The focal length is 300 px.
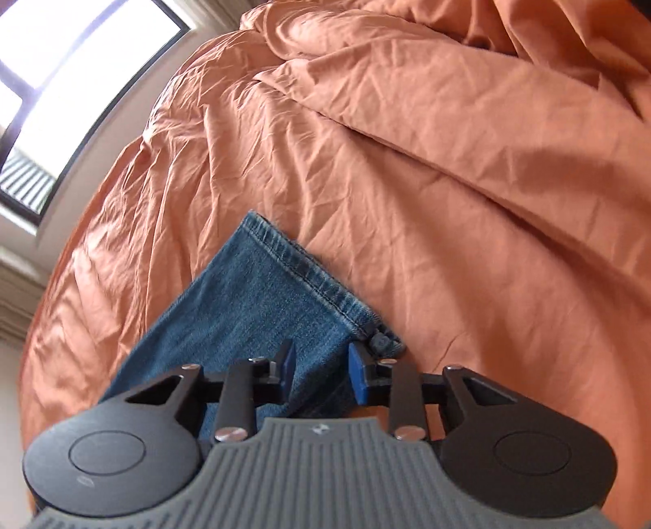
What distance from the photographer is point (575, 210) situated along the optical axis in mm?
104

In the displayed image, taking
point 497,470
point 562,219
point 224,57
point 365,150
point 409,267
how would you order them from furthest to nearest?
point 224,57
point 365,150
point 409,267
point 562,219
point 497,470

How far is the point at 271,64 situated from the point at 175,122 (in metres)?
0.234

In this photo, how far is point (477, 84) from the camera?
0.143m

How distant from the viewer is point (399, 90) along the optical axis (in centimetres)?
19.3

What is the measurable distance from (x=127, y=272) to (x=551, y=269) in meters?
0.494

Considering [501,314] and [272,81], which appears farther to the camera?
[272,81]

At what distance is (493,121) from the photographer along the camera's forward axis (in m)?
0.131

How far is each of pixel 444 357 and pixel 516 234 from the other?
0.261 ft

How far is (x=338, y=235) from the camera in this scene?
0.725 feet

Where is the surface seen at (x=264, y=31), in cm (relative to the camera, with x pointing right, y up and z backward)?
(-12.0, 47.7, -44.7)

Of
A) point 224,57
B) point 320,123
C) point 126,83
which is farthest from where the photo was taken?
point 126,83

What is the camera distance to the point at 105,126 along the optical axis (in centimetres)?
106.8

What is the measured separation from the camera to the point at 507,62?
0.438ft

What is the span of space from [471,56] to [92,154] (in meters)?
1.646

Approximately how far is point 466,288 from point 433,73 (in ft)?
0.496

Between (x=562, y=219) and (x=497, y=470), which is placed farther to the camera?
(x=562, y=219)

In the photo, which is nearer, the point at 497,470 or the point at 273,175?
the point at 497,470

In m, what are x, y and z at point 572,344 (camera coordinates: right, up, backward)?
(0.122, -0.035, -0.109)

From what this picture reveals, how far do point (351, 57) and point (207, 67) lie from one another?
44.5 cm

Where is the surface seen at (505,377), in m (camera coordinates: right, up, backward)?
(0.088, -0.051, -0.122)

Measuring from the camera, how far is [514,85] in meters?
0.126

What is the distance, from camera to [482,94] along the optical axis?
0.139m
